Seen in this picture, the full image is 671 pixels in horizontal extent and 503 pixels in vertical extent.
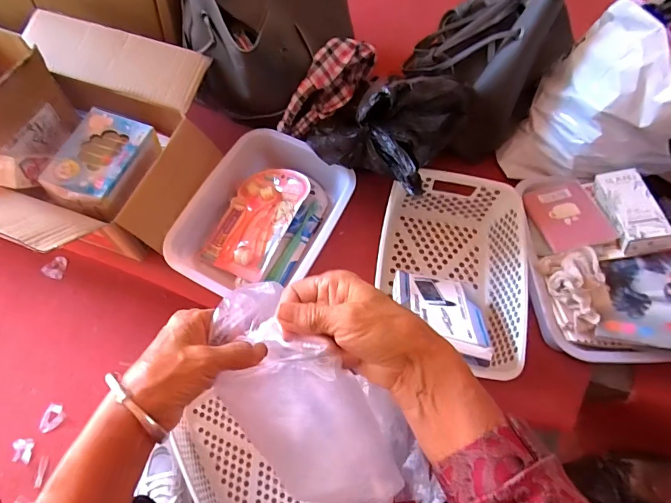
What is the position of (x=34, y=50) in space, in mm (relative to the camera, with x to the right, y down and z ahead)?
(-431, -287, 554)

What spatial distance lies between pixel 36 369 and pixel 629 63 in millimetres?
1094

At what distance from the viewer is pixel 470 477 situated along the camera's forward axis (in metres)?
0.266

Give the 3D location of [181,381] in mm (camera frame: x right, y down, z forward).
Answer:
(-105, 88, 273)

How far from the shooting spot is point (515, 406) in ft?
2.062

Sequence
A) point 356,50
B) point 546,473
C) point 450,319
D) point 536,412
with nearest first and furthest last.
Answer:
point 546,473
point 450,319
point 536,412
point 356,50

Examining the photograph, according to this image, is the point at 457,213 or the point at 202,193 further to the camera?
the point at 457,213

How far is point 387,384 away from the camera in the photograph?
29.5cm

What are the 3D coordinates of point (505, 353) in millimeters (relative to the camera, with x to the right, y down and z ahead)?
(227, 138, 580)

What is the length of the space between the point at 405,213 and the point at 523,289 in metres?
0.225

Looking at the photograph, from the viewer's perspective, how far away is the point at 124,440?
254mm

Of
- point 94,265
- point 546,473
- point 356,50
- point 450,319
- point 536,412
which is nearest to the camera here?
point 546,473

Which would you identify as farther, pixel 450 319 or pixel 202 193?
pixel 202 193

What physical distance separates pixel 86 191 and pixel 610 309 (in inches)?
28.54

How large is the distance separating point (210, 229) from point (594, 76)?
617 mm

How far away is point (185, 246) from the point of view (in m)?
0.629

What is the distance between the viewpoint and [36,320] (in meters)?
0.781

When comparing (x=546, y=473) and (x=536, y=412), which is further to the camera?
(x=536, y=412)

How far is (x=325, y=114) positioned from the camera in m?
0.697

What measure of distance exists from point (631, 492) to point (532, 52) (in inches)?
26.97

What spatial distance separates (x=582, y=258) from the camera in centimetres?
59.3

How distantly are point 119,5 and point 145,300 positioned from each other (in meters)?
0.619

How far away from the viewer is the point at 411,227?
718 mm
